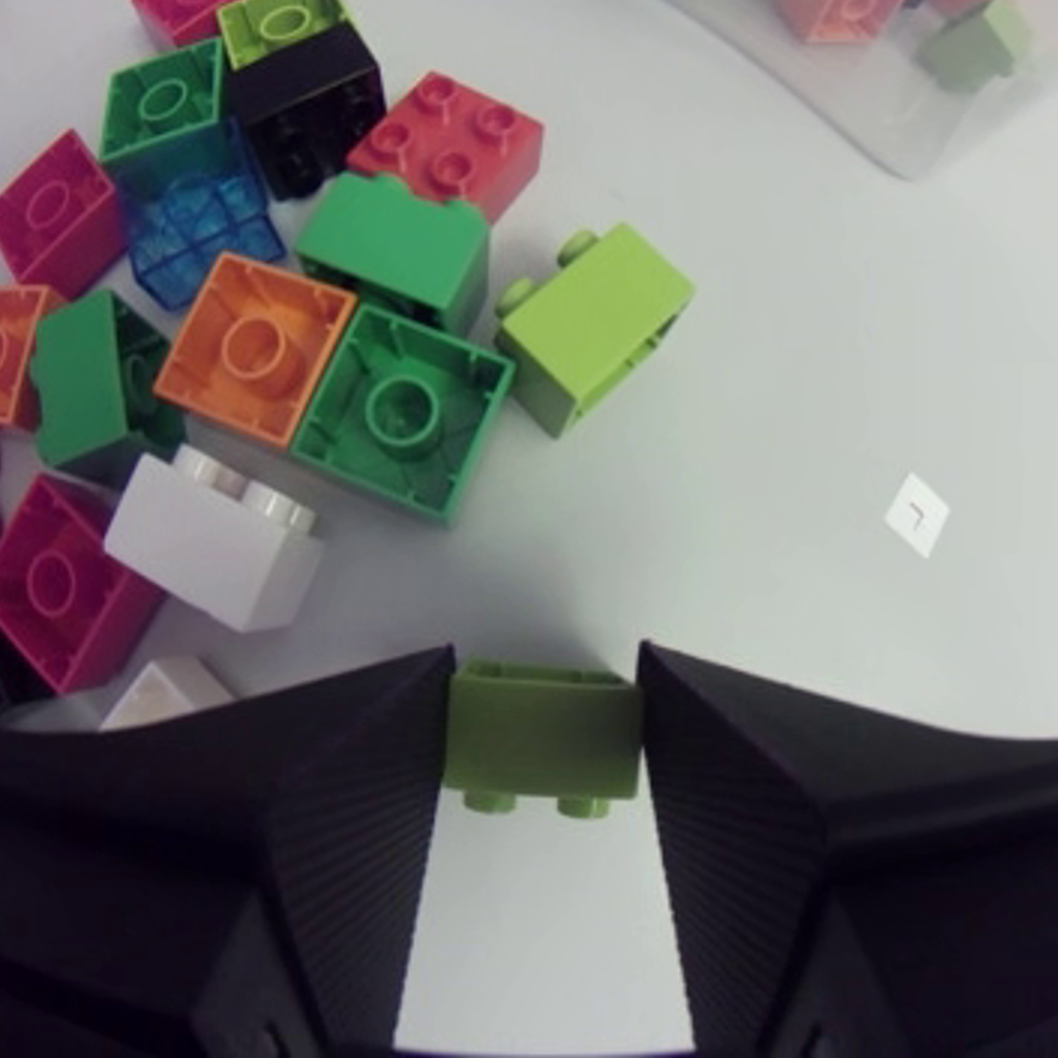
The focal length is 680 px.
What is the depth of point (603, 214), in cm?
15.3
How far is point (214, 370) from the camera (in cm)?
12.2
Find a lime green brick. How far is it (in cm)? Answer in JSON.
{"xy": [585, 322], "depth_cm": 11.5}
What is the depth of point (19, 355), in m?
0.116
